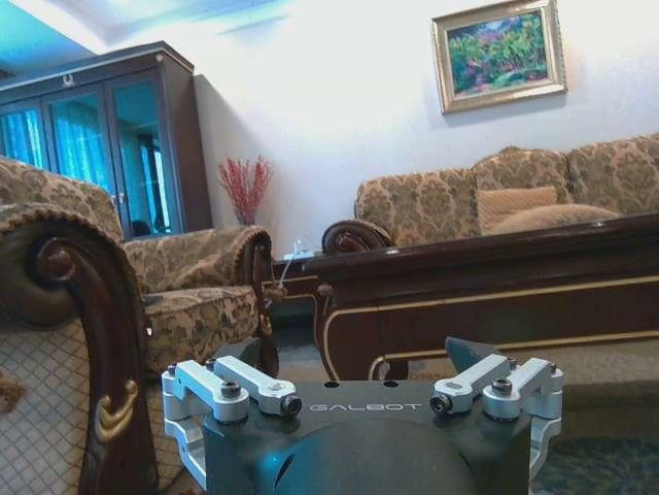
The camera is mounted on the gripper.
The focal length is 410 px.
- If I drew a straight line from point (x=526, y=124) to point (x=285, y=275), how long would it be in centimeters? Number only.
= 191
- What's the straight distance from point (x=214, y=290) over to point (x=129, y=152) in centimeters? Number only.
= 209
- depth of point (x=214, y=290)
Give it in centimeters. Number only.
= 125
